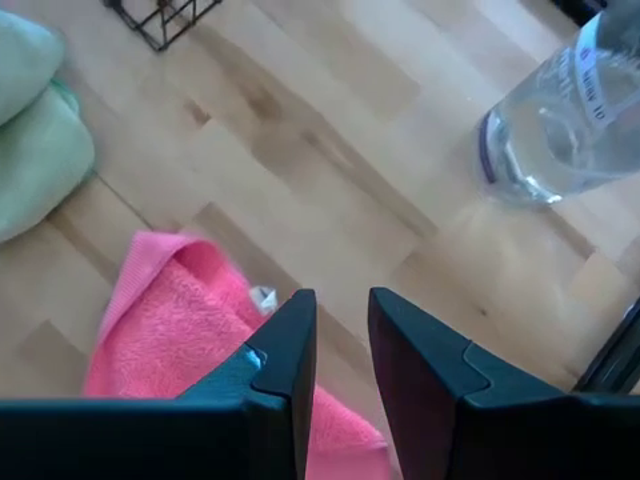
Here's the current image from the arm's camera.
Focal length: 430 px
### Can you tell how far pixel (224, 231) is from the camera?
306 millimetres

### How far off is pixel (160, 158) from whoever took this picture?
309 millimetres

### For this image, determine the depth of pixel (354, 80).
335 millimetres

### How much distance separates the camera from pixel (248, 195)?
312 millimetres

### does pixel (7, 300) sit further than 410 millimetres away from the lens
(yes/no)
no

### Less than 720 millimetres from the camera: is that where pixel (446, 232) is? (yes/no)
yes

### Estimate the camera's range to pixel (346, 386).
301 millimetres

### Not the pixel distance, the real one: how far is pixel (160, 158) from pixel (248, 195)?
69 millimetres

